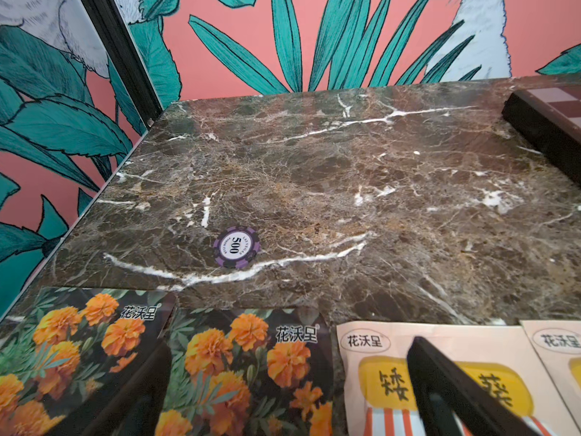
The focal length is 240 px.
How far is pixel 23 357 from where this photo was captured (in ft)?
0.528

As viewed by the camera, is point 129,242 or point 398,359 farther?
point 129,242

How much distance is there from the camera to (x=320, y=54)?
392 mm

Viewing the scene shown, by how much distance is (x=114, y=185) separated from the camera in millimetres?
279

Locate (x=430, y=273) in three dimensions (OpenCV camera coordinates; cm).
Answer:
(10.2, 3.8, 18.0)

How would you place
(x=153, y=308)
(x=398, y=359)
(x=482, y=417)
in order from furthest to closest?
(x=153, y=308) > (x=398, y=359) > (x=482, y=417)

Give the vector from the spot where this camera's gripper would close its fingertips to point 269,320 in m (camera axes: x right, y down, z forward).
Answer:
(-0.013, 0.015, 0.067)

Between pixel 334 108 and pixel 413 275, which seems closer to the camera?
pixel 413 275

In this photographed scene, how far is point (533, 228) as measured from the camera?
196mm

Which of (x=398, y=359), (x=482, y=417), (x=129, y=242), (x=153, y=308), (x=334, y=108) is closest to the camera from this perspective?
(x=482, y=417)

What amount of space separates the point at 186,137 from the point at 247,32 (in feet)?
0.613

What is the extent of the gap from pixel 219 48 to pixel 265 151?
218 millimetres

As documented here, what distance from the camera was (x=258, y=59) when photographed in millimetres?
399

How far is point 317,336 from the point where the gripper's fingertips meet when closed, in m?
0.064

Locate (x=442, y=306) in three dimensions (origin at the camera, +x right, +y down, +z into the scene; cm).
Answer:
(10.1, 5.5, 16.4)

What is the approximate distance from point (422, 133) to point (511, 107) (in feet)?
0.338

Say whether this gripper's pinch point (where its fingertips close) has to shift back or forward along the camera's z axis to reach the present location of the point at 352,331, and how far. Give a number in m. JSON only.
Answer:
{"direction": "forward", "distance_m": 0.061}

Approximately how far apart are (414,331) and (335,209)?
110 millimetres

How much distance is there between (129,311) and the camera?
0.580ft

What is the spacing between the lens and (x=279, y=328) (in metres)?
0.160

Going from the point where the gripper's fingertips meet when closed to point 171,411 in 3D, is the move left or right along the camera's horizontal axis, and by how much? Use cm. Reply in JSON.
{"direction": "left", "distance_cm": 6.5}

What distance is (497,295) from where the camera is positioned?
0.165 meters

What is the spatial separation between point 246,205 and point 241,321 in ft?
0.353

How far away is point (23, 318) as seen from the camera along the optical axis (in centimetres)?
18.3

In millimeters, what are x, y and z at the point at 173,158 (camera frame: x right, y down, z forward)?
(-148, -70, 305)

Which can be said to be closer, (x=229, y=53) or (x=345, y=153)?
(x=345, y=153)

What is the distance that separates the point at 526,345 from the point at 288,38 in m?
0.431
